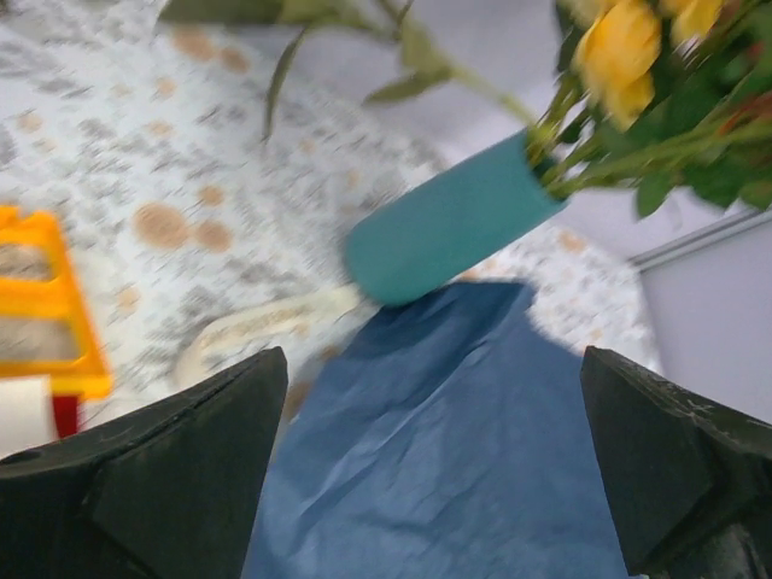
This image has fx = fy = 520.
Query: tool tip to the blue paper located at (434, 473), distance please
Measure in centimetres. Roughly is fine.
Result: The gap is 37 cm.
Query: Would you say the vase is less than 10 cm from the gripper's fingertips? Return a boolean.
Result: false
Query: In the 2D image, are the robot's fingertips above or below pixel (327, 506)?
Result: The robot's fingertips appear above pixel (327, 506) in the 2D image.
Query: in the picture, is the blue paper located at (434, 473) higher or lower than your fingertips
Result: In the picture, the blue paper located at (434, 473) appears lower than the fingertips.
